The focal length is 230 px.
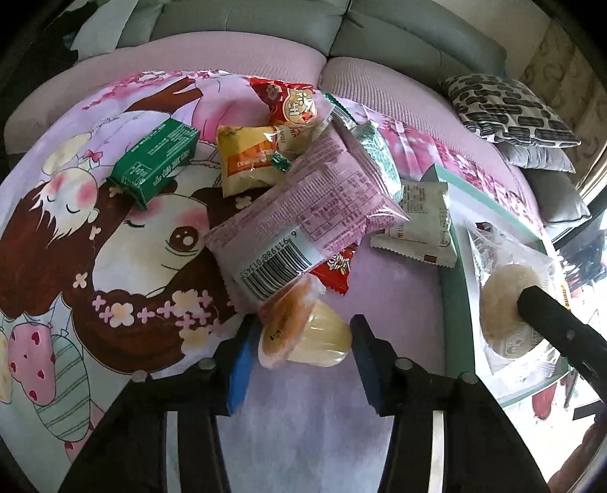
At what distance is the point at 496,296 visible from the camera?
98mm

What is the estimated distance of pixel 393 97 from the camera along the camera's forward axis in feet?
1.16

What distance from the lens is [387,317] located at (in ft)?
0.45

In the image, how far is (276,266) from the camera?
0.10m

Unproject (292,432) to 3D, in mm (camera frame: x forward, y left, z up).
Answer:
(95, 5, -87)

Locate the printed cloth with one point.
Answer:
[95, 235]

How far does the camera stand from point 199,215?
13.7 cm

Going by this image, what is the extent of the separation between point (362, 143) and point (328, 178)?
0.173ft

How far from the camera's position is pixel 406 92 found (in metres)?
0.40

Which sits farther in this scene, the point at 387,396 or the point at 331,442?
the point at 331,442

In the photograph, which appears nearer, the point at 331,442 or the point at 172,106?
the point at 331,442

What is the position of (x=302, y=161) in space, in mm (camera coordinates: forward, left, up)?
(95, 0, 44)

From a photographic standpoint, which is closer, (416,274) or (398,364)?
(398,364)

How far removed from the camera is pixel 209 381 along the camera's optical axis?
67 millimetres

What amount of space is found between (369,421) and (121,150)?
0.27m

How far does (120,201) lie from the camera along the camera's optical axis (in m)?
0.13

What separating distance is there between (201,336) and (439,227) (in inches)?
6.40

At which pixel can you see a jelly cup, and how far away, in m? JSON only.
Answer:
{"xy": [304, 334], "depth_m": 0.093}

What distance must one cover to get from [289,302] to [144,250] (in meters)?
0.10
